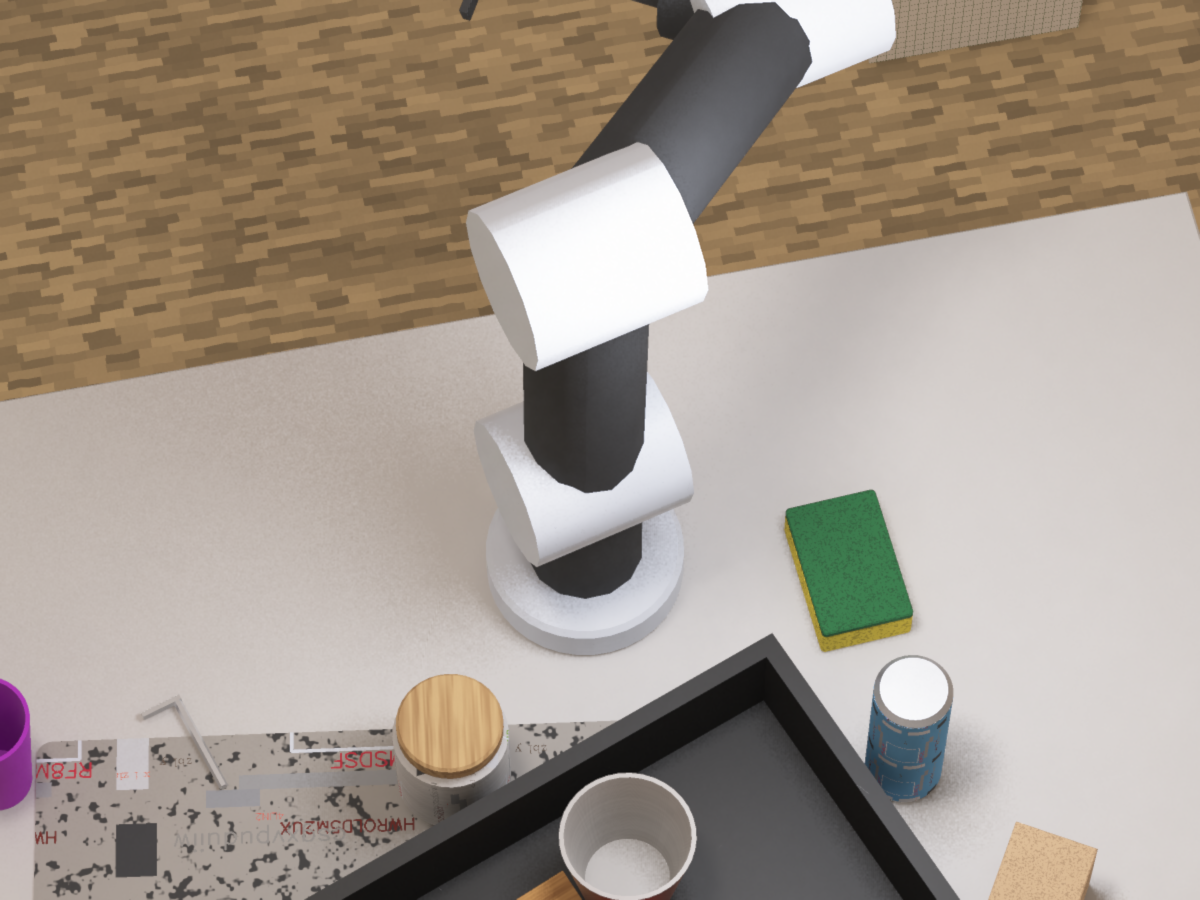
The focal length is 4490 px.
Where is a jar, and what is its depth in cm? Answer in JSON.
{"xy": [449, 746], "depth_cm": 299.5}
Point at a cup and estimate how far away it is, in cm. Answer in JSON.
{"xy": [627, 838], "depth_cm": 306.0}
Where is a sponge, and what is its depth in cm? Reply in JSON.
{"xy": [848, 570], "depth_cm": 312.7}
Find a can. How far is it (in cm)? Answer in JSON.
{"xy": [909, 726], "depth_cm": 296.4}
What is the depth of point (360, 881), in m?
2.974
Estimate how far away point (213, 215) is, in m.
4.191
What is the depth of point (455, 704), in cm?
300.9
